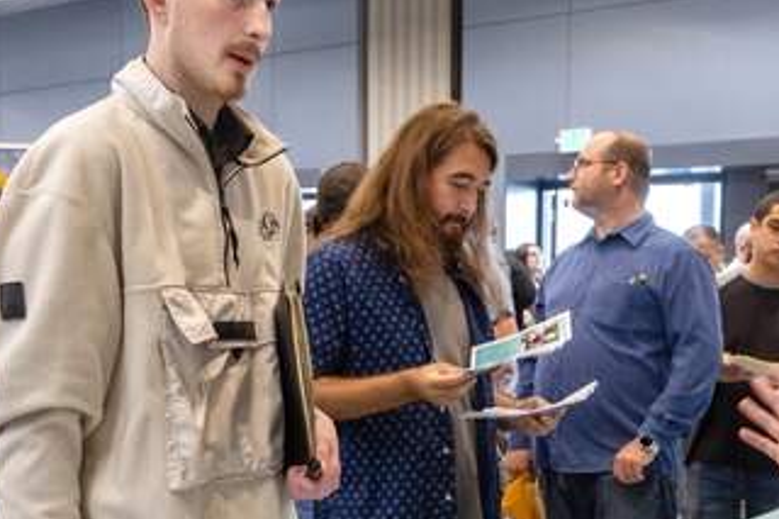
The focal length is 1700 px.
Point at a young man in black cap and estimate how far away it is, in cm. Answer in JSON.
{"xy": [157, 369], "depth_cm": 231.8}
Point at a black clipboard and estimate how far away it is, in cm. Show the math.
Position in the image: (295, 381)
Endpoints: (288, 291), (310, 476)
Size in pixels = sqrt((310 - 288)^2 + (476 - 291)^2) = 186 px
Physical size: about 26.9 cm
Distance from the camera = focal length * physical size / size in pixels = 1700 * 26.9 / 186 = 245.9 cm
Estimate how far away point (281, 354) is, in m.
2.490
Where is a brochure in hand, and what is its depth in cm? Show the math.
Position in the image: (522, 344)
Endpoints: (471, 364), (570, 325)
Size in pixels = sqrt((570 - 471)^2 + (364 - 325)^2) = 106 px
Physical size: about 20.0 cm
Distance from the camera = focal length * physical size / size in pixels = 1700 * 20.0 / 106 = 320.8 cm
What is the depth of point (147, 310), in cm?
231.6
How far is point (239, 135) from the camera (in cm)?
251.6
